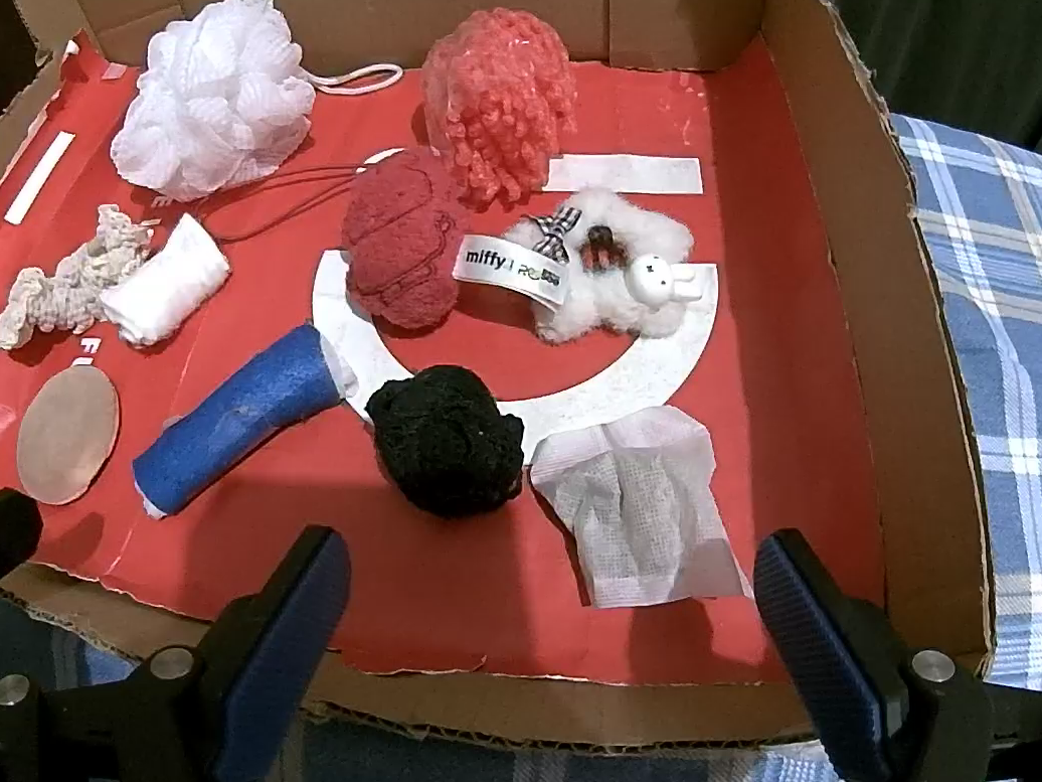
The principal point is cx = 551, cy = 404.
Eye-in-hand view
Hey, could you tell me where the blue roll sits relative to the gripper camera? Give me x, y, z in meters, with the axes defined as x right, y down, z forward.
(-0.071, 0.002, 0.168)
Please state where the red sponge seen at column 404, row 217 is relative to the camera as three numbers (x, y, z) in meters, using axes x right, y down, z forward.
(-0.043, -0.046, 0.178)
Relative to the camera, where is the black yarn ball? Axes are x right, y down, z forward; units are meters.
(-0.025, 0.016, 0.146)
